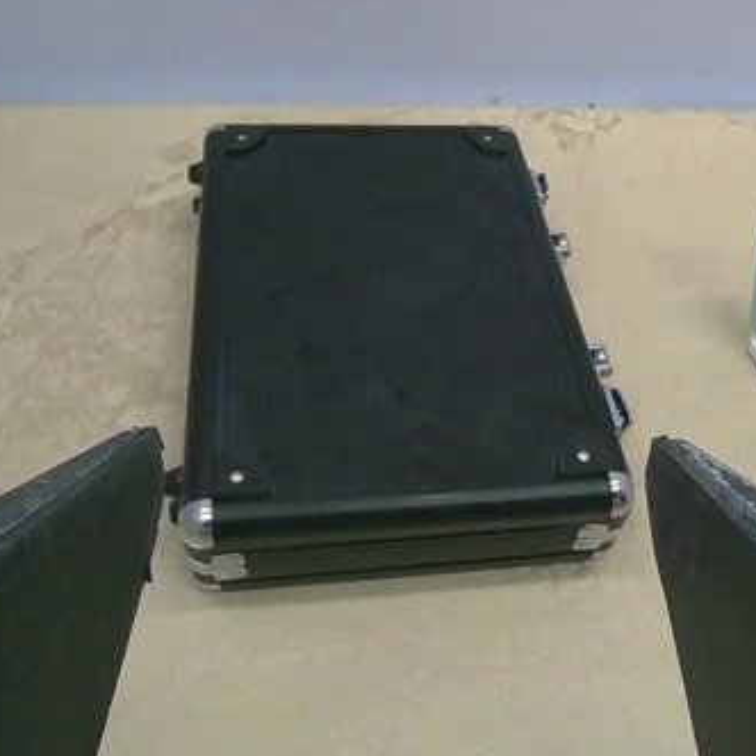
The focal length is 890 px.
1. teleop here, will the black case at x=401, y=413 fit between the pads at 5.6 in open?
no
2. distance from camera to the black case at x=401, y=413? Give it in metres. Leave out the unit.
0.421
